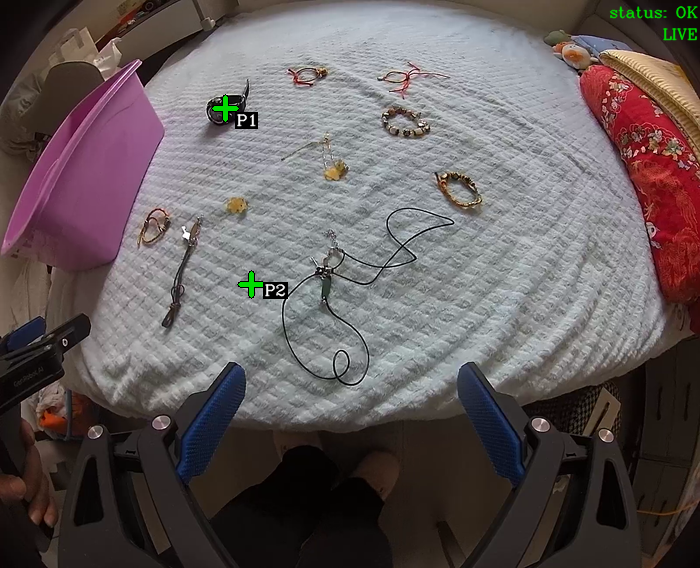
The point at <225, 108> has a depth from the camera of 32.5 centimetres.
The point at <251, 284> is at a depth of 27.4 centimetres.
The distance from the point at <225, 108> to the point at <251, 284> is 31.8 centimetres.
